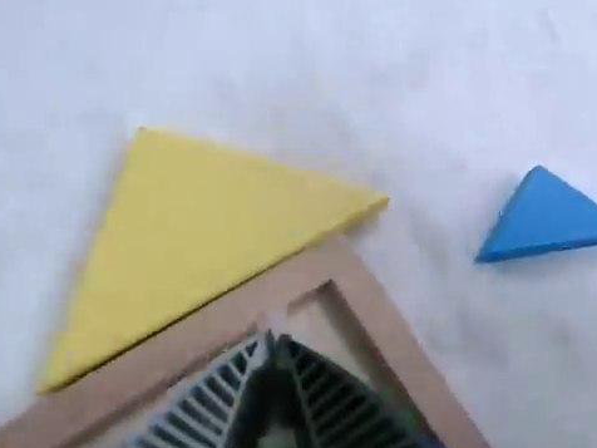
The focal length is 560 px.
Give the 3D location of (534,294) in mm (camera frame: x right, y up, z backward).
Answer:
(66, -20, -156)

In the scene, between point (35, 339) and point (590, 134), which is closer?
point (35, 339)

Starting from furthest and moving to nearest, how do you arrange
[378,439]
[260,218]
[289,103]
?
[289,103] → [260,218] → [378,439]

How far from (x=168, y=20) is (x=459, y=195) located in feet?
0.329

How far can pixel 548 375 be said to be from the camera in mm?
148

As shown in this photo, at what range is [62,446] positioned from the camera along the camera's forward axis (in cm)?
12.0

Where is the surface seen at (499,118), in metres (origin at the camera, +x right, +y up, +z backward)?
(0.062, 0.032, -0.176)

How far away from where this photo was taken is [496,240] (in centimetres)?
15.2

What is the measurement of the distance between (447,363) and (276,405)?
5.0cm

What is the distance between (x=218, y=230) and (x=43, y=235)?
4.4cm

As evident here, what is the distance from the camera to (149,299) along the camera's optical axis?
134mm

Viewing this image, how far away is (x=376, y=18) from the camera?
0.183 meters

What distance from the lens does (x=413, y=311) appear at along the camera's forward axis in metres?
0.149

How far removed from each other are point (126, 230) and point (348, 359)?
6.3 cm

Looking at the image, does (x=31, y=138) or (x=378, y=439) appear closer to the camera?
(x=378, y=439)

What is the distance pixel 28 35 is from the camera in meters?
0.165

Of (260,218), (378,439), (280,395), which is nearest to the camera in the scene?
(378,439)

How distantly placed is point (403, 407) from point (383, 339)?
0.017 metres

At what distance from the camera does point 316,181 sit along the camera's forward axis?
0.150 m

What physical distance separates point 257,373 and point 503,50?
0.135m

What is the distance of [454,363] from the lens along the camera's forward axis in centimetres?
14.6

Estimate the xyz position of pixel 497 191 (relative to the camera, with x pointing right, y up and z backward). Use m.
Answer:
(0.058, 0.010, -0.166)

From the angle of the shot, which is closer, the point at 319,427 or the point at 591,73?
the point at 319,427
